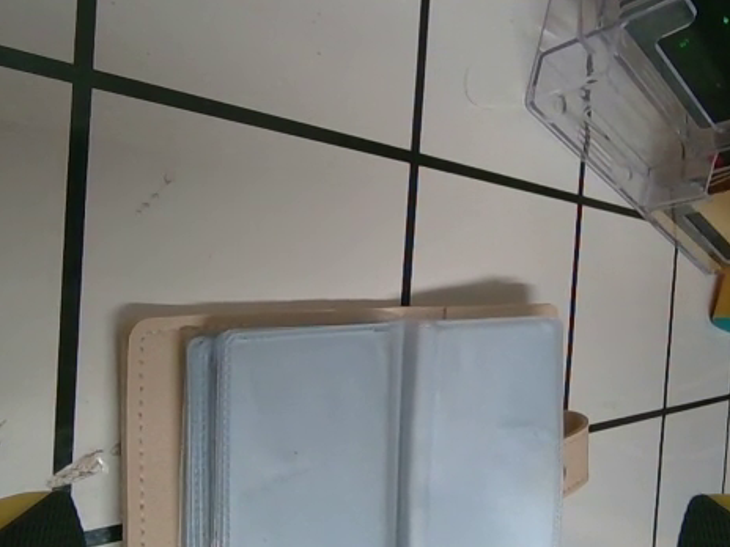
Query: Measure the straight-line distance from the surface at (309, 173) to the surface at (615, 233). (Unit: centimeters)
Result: Approx. 17.2 cm.
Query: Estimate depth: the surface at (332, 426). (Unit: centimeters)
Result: Approx. 16.6 cm.
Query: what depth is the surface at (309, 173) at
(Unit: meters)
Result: Approx. 0.170 m.
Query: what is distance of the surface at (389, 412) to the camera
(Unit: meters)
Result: Approx. 0.181 m.
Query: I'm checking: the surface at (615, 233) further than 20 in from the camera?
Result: Nope.
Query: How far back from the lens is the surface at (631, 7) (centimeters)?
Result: Approx. 21.8 cm.
